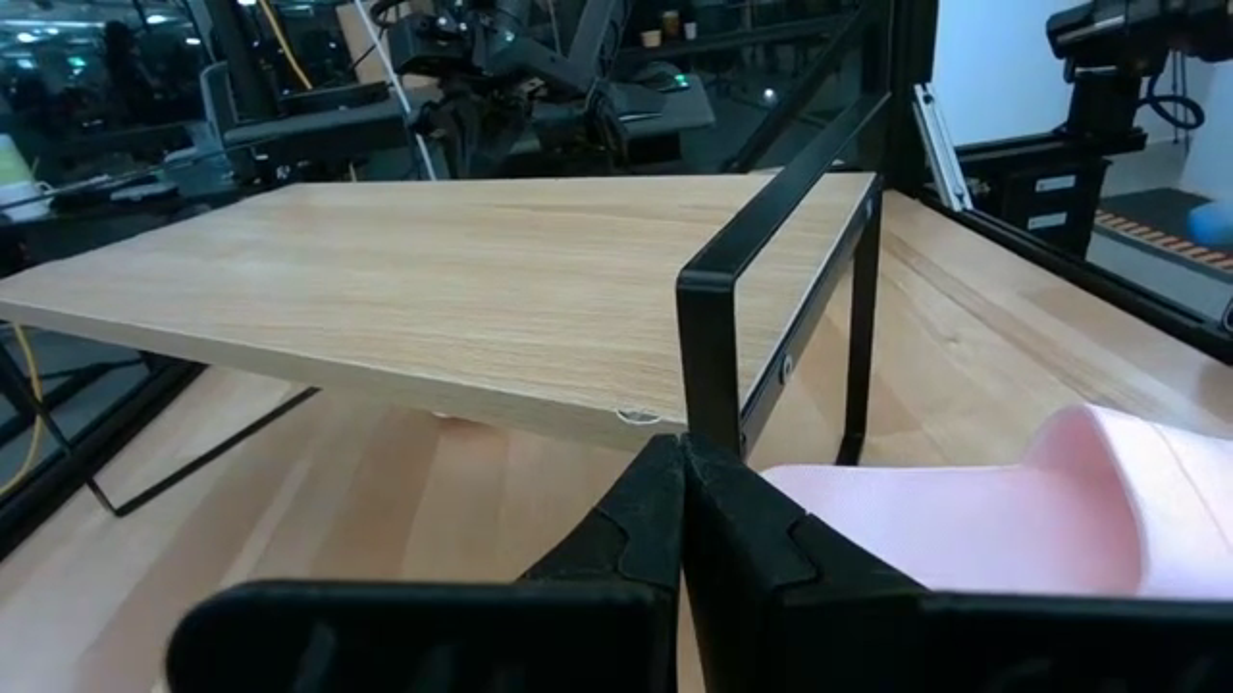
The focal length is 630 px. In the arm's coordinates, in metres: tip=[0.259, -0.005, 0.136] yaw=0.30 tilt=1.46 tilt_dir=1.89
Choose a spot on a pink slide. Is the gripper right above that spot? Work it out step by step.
Pink slide: at (1099, 520)
Going straight down, the gripper lands: below the image
Error right in the image ~ 0.153 m
Error up in the image ~ 0.090 m
Image right, in the arm's axes = (cos(yaw), sin(yaw)) = (cos(0.30), sin(0.30)) = (0.955, 0.296)
Image up, in the arm's axes = (-sin(yaw), cos(yaw)) = (-0.296, 0.955)
Move = error right * image right + error up * image up = 0.153 * (0.955, 0.296) + 0.090 * (-0.296, 0.955) = (0.119, 0.131) m
Target = tip + move = (0.259, -0.005) + (0.119, 0.131) = (0.378, 0.126) m
Length of the move = sqrt(0.119**2 + 0.131**2) = 0.177 m
Lined up (within 0.02 m)? 0.177 >= 0.02, so no
